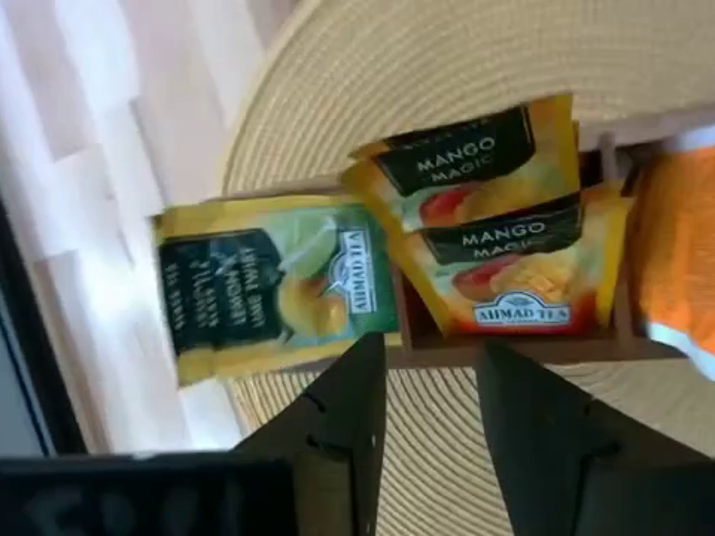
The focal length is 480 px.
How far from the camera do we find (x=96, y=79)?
1.005 ft

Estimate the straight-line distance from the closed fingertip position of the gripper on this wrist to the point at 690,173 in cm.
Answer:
9.6

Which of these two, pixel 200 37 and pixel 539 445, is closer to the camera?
pixel 539 445

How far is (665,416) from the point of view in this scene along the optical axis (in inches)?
7.93

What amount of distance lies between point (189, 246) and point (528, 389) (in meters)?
0.135

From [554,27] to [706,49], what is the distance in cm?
5.6

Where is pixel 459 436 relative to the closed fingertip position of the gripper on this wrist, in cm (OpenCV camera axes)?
(3.4, 6.6, 13.3)

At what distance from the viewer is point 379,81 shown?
8.46 inches

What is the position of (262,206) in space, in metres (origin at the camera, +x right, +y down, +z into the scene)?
(-0.034, -0.022, 0.178)

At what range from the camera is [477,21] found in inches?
7.72

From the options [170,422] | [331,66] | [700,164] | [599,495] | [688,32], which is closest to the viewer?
[599,495]

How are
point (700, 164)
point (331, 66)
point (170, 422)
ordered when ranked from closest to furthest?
1. point (700, 164)
2. point (331, 66)
3. point (170, 422)

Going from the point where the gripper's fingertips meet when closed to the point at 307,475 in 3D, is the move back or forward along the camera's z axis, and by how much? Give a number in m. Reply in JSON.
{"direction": "back", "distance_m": 0.071}

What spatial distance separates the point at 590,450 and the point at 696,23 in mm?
185

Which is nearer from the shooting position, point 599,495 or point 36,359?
point 599,495

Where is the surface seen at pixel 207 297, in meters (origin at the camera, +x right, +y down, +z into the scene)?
(-0.053, 0.010, 0.177)

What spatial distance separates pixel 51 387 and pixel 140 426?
0.079 m

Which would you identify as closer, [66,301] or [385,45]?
[385,45]

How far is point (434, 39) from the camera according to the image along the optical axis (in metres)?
0.203

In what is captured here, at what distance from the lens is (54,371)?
36.2cm

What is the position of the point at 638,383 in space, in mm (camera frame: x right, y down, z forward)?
(124, 51, 203)

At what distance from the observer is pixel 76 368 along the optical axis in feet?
1.169

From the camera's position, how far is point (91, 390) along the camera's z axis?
353mm

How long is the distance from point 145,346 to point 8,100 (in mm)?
189

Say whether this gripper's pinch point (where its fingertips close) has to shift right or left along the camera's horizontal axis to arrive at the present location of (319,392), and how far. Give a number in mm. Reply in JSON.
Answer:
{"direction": "left", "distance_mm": 24}

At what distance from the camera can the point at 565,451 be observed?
65mm

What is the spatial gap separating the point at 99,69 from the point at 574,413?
1.093 ft
